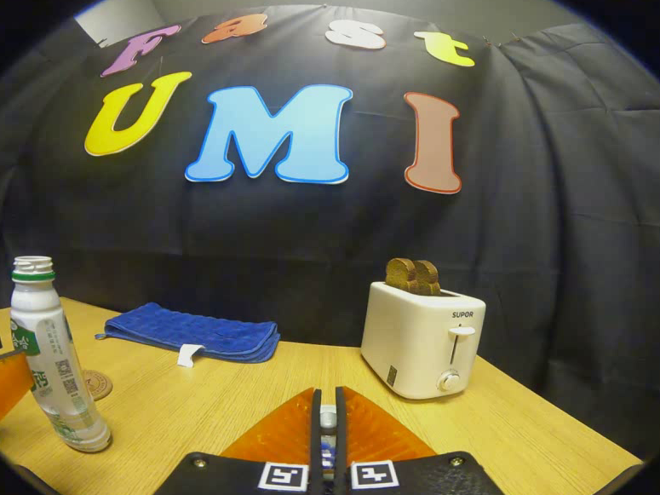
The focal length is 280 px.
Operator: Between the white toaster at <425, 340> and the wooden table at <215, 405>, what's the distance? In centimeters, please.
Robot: 27.6 cm
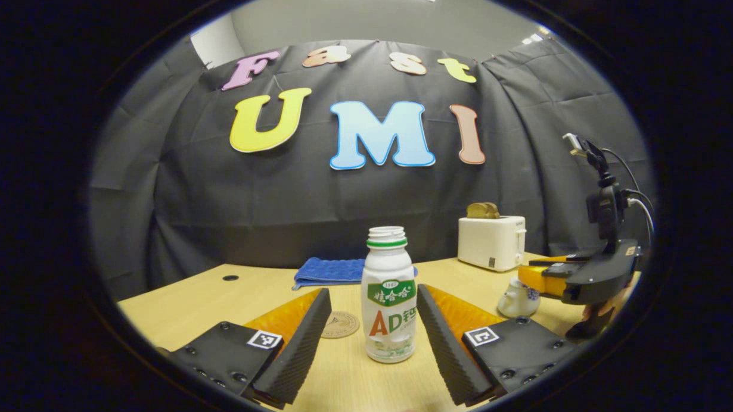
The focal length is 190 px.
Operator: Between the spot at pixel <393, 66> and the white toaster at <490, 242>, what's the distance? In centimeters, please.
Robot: 92.8 cm
